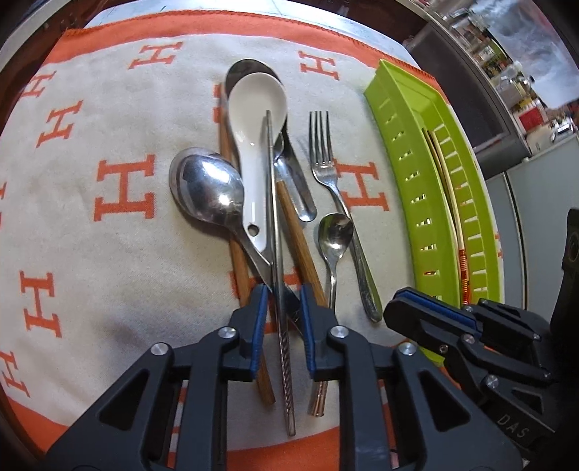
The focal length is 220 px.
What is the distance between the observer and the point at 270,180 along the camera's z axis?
0.130 meters

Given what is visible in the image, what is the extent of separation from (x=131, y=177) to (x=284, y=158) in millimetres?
101

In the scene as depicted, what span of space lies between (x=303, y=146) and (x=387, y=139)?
0.291ft

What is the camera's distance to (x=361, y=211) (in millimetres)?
159

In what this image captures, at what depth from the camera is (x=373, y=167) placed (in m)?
0.174

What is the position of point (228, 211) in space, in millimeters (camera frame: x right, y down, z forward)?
(-33, -13, 118)

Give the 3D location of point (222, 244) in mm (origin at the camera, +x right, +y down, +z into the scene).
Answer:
(-38, 5, 123)

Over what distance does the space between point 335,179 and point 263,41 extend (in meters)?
0.180

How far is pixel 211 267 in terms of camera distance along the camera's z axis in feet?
0.390

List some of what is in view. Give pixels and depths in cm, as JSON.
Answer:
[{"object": "big steel spoon", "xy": [205, 185], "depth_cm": 11.8}, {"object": "wooden chopstick", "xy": [297, 232], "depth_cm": 13.0}, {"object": "metal chopstick", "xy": [275, 217], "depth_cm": 12.6}, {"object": "fork", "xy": [326, 155], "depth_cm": 15.7}, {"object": "white spoon", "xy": [253, 120], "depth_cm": 13.1}, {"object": "green tray", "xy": [406, 152], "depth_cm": 16.2}]

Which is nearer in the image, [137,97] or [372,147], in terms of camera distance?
[137,97]

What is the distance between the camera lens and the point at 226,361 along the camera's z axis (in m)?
0.068

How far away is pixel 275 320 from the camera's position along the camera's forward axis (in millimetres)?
124

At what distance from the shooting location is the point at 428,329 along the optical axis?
3.30 inches

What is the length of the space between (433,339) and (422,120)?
269 mm

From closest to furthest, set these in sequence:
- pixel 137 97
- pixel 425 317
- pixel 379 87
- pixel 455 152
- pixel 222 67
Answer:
pixel 425 317
pixel 137 97
pixel 222 67
pixel 379 87
pixel 455 152

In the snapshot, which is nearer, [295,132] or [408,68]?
[295,132]

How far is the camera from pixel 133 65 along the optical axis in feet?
0.399
